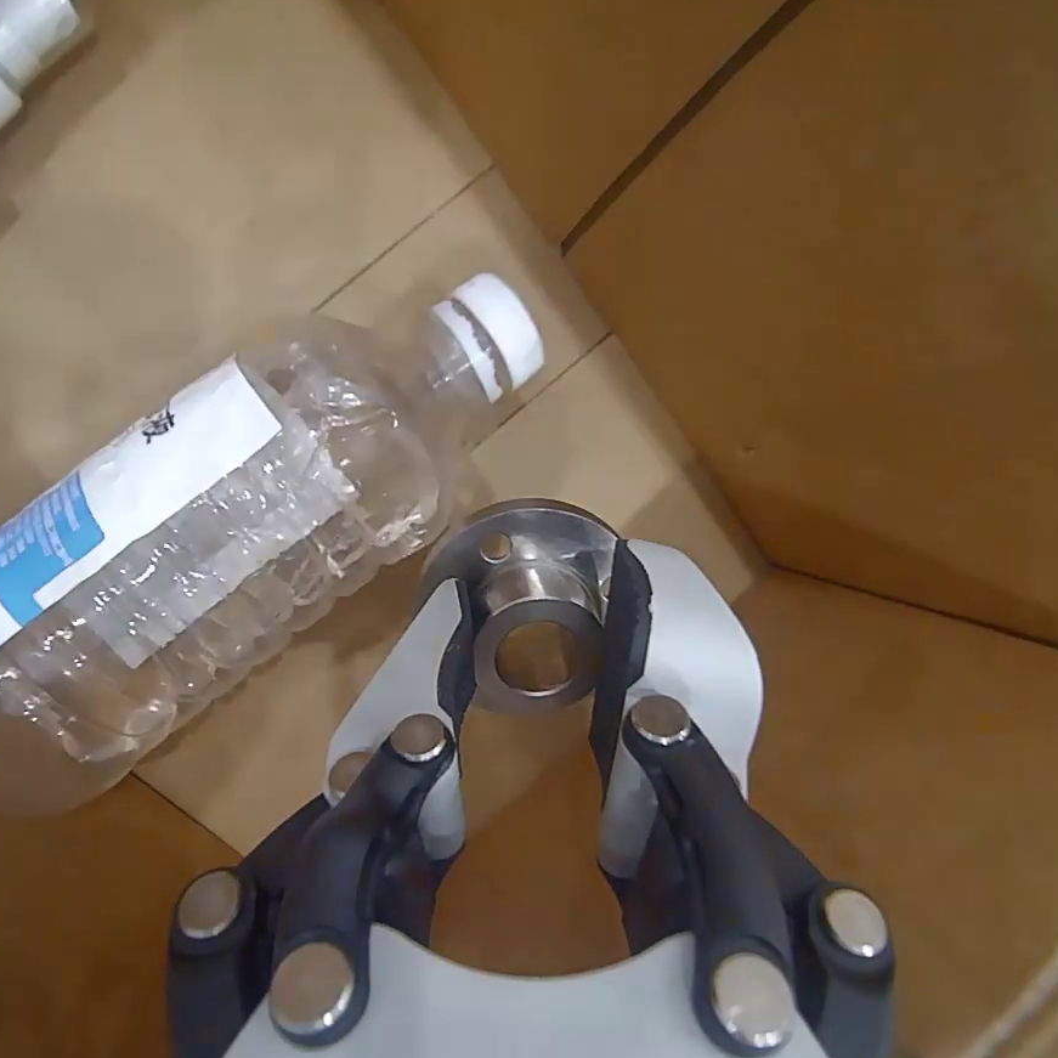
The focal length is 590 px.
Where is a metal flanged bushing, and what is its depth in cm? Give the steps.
Position in the image: (532, 564)
Opposite edges: (499, 711), (528, 500)
Size in pixels = sqrt((528 - 499)^2 + (711 - 500)^2) = 213 px
Real size ≈ 4.6 cm
Depth = focal length * real size / size in pixels = 590 * 4.6 / 213 = 12.7 cm
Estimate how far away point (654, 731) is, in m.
0.083
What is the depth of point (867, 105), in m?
0.080
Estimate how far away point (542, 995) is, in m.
0.059
